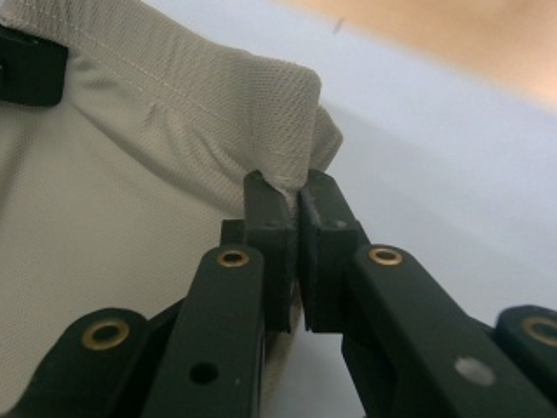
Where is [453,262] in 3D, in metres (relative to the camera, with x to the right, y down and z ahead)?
(0.057, 0.017, 0.126)

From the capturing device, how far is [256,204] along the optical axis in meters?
0.089

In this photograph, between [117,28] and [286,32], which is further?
[286,32]

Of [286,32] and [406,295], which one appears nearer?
[406,295]

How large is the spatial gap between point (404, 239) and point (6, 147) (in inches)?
6.01

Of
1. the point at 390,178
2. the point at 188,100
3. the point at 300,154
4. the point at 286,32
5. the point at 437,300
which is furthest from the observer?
the point at 286,32

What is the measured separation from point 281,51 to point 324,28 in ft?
0.078

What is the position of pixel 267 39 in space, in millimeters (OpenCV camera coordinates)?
(-5, -80, 177)

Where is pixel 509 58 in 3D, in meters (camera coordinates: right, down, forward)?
(0.111, -0.073, 0.187)

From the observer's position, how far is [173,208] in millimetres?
128

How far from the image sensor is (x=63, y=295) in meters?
0.121

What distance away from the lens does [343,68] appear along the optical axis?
16.6cm

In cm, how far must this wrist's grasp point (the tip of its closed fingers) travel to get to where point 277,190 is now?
1.9

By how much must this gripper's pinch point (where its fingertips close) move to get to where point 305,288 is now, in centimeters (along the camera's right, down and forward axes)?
(0.3, 1.1, -2.8)

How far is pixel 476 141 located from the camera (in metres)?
0.145

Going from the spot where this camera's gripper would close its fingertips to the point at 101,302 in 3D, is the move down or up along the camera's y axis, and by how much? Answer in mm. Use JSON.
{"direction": "down", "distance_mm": 24}

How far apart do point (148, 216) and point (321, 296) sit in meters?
0.073

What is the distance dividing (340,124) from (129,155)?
8.2cm

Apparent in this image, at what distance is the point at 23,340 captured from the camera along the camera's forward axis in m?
0.116

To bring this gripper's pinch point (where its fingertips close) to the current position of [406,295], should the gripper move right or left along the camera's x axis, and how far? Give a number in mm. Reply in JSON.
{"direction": "right", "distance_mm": 18}

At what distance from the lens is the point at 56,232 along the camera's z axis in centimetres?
13.0

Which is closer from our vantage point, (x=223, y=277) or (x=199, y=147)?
(x=223, y=277)

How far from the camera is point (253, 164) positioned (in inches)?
4.25

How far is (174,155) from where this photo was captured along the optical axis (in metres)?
0.125

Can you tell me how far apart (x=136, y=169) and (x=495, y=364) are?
120 mm

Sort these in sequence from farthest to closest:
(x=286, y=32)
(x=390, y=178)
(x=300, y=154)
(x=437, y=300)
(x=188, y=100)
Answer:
1. (x=286, y=32)
2. (x=390, y=178)
3. (x=188, y=100)
4. (x=300, y=154)
5. (x=437, y=300)

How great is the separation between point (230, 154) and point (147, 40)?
4.7 cm
